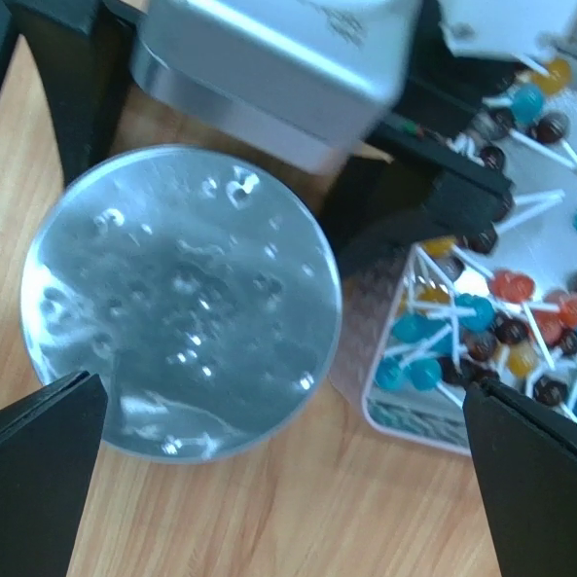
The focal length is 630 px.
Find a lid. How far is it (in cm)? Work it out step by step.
Pixel: (181, 303)
Opposite edges: (65, 192), (297, 410)
Size in the image = sqrt((297 - 65)**2 + (410 - 192)**2) = 318 px
Actual size ~ 8.3 cm
Distance from the camera = focal length * actual size / size in the image = 630 * 8.3 / 318 = 16.4 cm
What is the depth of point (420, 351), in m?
0.276
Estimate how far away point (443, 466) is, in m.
0.306
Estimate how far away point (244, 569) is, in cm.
29.7
